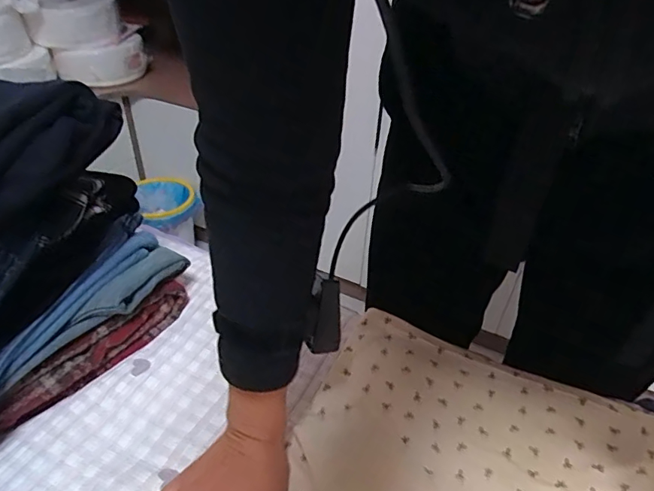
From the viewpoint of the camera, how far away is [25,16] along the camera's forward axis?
128.2 centimetres

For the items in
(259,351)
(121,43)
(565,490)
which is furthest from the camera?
(121,43)

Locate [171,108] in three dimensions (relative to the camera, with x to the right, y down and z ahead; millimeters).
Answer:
(-508, -444, 1615)

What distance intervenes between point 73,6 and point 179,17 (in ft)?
4.440

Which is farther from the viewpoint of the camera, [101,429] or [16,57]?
[16,57]

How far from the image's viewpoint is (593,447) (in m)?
0.464

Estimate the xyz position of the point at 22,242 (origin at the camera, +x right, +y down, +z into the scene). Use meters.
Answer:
(-0.277, -0.002, 0.440)

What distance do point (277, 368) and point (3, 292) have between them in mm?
258

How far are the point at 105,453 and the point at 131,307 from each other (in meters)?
0.157

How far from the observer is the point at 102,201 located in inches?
20.54

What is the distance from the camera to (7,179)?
0.415 metres

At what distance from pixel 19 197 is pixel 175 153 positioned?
129.7 cm

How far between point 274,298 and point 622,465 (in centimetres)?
37.0

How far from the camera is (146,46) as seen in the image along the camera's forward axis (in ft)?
4.971

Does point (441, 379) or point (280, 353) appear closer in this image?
point (280, 353)

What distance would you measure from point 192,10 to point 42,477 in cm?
42.7

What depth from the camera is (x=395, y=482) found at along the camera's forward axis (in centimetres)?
43.7

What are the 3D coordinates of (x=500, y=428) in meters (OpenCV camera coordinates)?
(0.175, 0.185, 0.480)

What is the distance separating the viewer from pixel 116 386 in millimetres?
524

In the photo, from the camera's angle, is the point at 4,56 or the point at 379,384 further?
the point at 4,56

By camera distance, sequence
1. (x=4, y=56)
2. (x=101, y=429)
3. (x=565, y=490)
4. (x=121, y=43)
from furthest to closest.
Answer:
(x=121, y=43), (x=4, y=56), (x=101, y=429), (x=565, y=490)

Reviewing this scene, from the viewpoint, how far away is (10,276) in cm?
43.6

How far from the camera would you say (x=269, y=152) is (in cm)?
37.1
